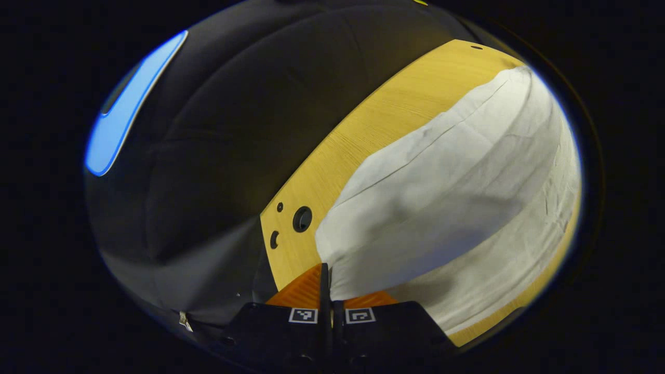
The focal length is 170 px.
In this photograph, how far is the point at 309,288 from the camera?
0.09 m

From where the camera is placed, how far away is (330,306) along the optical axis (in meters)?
0.07

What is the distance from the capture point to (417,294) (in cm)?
9.0

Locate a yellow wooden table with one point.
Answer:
[374, 124]
